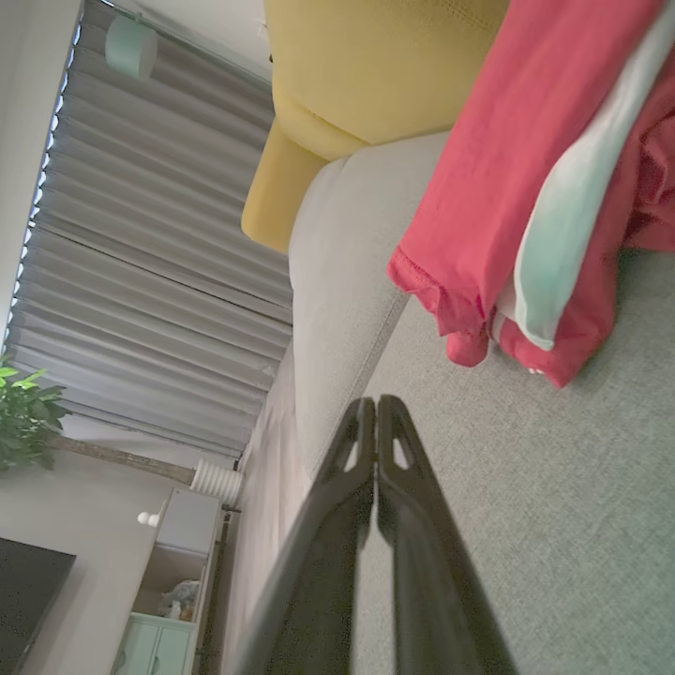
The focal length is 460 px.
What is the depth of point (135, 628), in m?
2.12
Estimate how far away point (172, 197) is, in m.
3.28
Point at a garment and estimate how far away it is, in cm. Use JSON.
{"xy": [561, 223], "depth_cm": 15.2}
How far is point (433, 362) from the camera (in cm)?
29.5
